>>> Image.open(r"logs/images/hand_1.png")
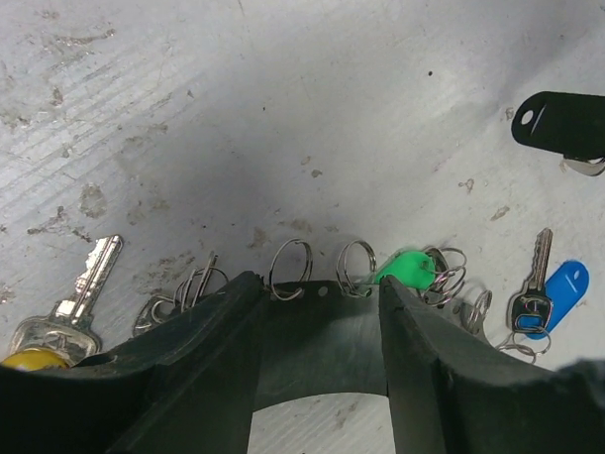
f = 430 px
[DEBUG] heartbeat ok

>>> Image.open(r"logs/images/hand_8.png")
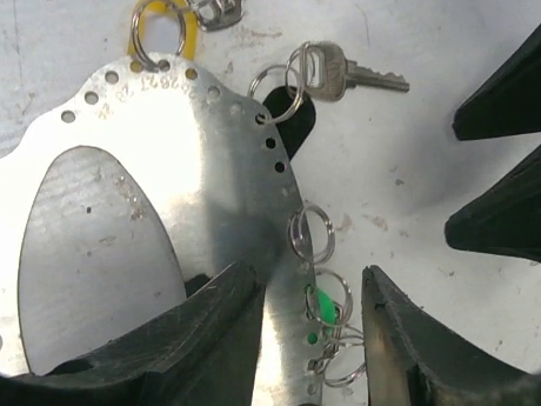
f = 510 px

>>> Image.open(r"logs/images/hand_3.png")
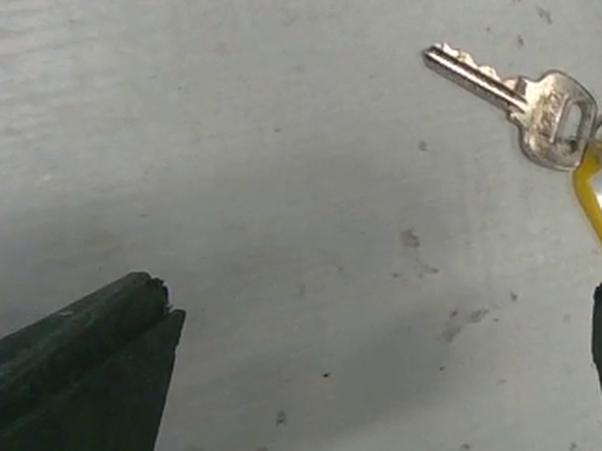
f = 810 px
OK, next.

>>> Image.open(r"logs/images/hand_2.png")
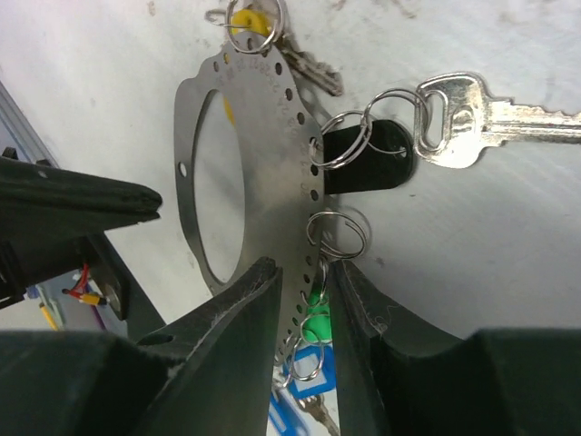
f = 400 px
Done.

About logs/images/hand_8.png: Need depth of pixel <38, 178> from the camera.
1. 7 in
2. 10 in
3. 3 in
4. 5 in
1. 7 in
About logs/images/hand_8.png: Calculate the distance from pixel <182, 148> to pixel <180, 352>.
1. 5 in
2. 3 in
1. 5 in
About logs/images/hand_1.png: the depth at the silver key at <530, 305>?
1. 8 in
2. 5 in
1. 8 in
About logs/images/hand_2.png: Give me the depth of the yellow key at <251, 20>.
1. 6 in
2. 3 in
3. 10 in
1. 6 in
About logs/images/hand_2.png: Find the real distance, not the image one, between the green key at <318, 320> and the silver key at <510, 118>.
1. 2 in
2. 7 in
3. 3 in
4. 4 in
4. 4 in
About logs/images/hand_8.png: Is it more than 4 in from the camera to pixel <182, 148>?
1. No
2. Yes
2. Yes
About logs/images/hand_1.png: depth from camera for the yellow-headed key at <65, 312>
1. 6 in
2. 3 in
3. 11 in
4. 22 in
1. 6 in
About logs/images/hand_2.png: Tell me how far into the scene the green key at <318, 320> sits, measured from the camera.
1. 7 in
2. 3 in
1. 7 in
